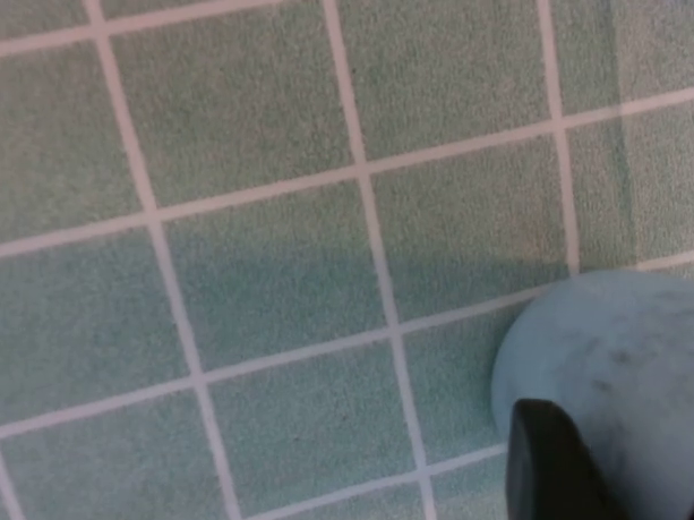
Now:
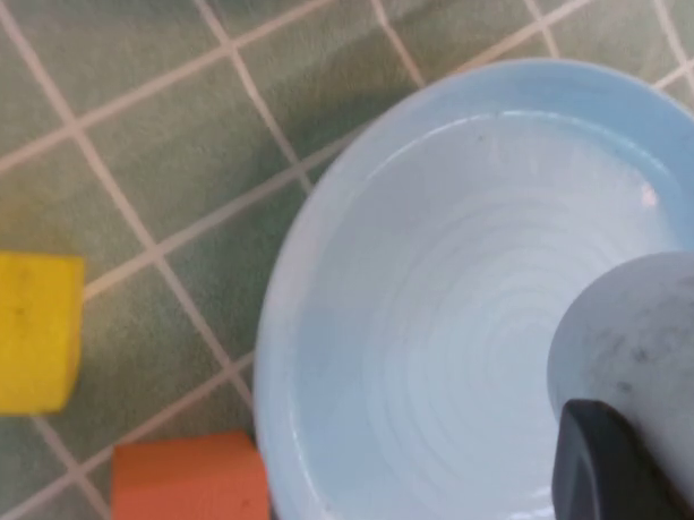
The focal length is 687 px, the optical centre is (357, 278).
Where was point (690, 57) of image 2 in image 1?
out of view
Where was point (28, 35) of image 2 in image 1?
out of view
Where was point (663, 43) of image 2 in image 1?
out of view
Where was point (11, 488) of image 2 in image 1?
out of view
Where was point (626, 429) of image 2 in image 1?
on the gripper
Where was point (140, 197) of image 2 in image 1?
out of view
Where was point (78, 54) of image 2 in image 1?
out of view
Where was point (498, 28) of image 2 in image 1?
out of view
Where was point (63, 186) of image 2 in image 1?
out of view
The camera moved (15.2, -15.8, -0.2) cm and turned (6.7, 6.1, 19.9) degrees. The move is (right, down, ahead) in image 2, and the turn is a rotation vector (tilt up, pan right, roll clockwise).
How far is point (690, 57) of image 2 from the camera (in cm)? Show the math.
Same point in image 1: out of view, so can't triangulate
Estimated depth ≈ 26.9 cm
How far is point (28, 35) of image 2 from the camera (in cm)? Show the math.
Same point in image 1: out of view, so can't triangulate
Estimated depth ≈ 20.2 cm
